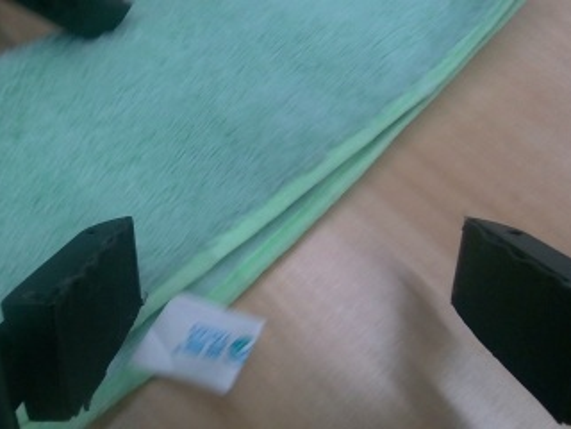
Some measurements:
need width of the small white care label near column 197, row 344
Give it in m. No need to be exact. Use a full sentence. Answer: To grasp the small white care label near column 197, row 344, the gripper must open about 0.03 metres.
